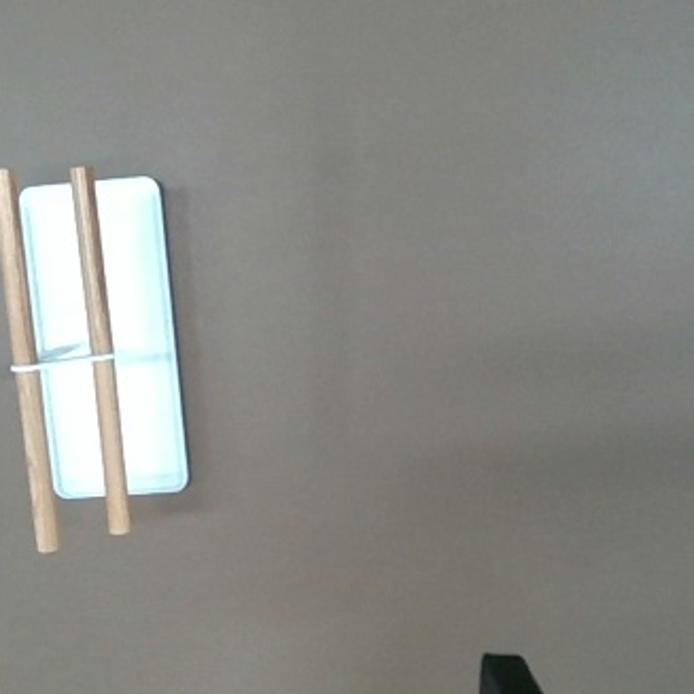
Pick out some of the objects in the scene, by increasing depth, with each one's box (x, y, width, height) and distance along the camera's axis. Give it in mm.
1. wooden stick: [70, 166, 59, 369], 512 mm
2. white plastic tray: [19, 176, 170, 323], 618 mm

